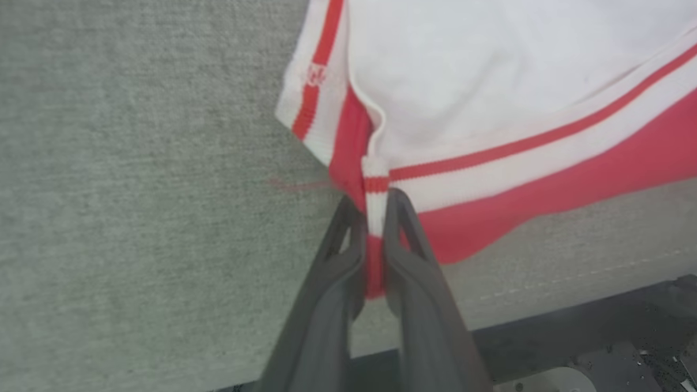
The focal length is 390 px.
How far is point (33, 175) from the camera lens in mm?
108

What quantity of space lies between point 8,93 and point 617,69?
0.594 feet

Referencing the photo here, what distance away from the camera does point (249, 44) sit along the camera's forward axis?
4.24 inches

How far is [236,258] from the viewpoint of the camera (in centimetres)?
12.3

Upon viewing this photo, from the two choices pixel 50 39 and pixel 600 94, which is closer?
pixel 50 39

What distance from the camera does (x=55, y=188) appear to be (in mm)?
110

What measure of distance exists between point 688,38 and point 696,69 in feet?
0.040

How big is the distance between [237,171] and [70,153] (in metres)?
0.042

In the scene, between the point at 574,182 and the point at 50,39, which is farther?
the point at 574,182

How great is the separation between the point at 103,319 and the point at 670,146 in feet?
0.661

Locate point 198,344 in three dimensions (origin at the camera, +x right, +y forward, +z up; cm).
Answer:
(-4.6, 12.8, -4.6)

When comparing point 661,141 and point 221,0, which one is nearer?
point 221,0

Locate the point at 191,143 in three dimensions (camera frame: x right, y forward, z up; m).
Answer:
(-0.042, 0.110, 0.015)

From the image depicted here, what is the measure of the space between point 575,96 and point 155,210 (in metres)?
0.135

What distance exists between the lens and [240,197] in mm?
118

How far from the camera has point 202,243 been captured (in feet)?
0.392

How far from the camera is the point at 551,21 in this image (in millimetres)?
117

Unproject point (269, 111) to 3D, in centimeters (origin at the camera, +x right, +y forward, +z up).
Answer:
(-2.2, 11.2, 2.4)

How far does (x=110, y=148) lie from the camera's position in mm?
108

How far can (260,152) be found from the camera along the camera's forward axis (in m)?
0.115

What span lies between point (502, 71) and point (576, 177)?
0.157 ft
